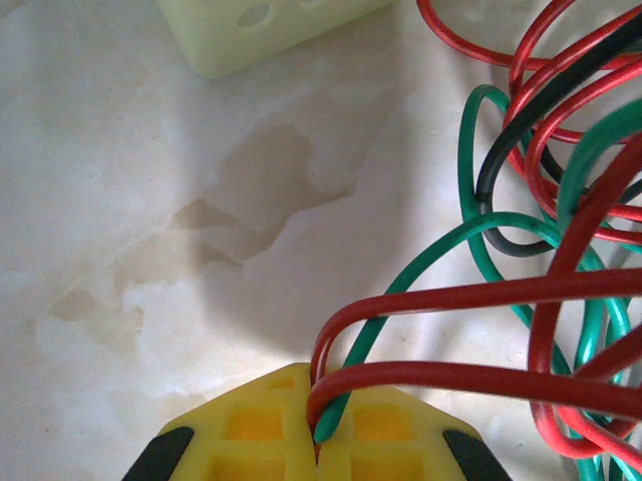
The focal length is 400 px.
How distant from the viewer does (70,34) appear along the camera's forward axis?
9.8cm

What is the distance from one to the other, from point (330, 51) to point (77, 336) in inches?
3.81

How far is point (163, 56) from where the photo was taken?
3.94 inches

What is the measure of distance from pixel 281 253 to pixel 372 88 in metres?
0.051

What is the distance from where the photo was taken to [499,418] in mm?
106

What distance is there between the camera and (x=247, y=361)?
0.324 feet

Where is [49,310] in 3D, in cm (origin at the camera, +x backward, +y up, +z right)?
(-9.4, -1.6, -6.4)

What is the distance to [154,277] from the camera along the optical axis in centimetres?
9.7

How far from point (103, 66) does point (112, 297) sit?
0.058 meters

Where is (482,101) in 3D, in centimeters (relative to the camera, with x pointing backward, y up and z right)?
(-11.0, 4.0, 4.7)

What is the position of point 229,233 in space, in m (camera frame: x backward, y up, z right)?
(-0.100, 0.002, -0.021)

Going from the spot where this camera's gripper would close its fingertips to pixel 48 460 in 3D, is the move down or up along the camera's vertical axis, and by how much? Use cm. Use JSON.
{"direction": "down", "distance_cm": 1.7}

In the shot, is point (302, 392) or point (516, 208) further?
point (516, 208)

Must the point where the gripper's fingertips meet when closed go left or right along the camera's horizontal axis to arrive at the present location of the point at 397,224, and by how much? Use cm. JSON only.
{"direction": "right", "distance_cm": 2.1}

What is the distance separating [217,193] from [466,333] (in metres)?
0.075

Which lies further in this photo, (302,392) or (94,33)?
(94,33)

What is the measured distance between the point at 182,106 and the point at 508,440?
12.3cm

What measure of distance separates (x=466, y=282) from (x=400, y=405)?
4.7cm

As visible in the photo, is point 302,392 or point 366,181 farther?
point 366,181

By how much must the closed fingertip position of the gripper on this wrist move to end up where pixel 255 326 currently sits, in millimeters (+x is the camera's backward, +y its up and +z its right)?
(-6, 14, -16)

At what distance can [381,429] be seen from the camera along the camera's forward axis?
7.2 cm

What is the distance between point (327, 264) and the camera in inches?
4.03

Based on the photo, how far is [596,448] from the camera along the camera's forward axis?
0.073 metres

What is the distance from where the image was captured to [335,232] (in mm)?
103

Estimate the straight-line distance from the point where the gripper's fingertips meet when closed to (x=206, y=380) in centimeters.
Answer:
2.8
